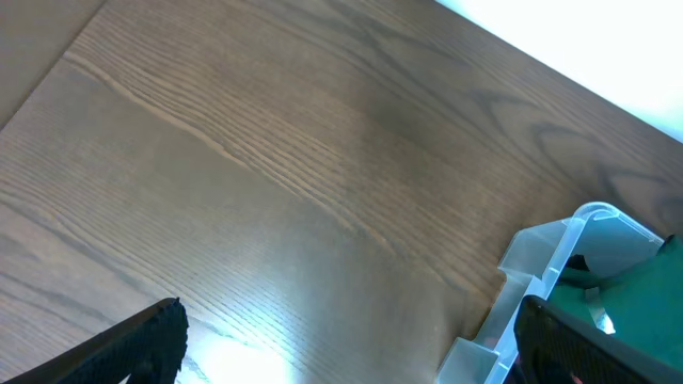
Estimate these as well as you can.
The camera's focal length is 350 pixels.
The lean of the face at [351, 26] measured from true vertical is 90°.
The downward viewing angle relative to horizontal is 81°.
